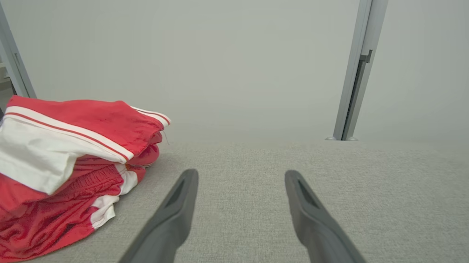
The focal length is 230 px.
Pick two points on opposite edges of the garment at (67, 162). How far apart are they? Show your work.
Physical size ≈ 18.9 cm
Opposite edges: (29, 259), (92, 100)
Size in pixels = √((92 - 29)² + (259 - 100)²) = 171 px
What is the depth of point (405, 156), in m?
0.38
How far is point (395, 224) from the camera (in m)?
0.24
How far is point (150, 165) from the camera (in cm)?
36.4
